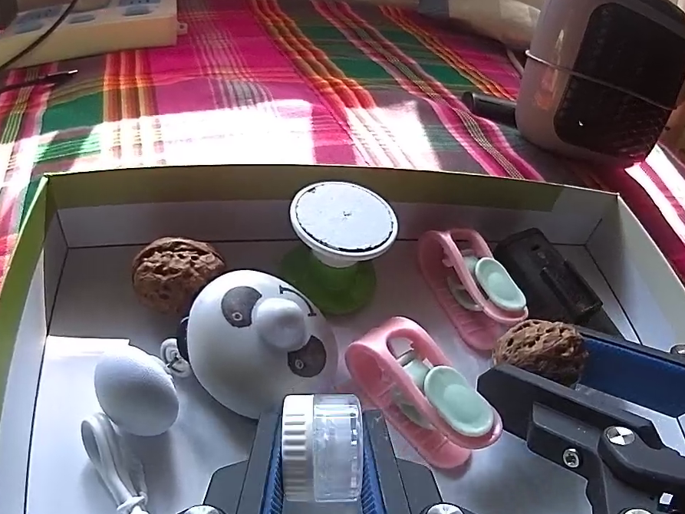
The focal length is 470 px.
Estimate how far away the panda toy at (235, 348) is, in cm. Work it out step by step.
Real span ≈ 4.0 cm
Endpoints: (190, 367), (319, 314)
Span in the image = √((319 - 190)² + (367 - 314)²) = 139 px
Distance = focal length · real span / span in the image = 470 · 4.0 / 139 = 13.5 cm
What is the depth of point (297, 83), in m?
0.274
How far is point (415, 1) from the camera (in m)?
0.443
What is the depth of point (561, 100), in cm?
23.5
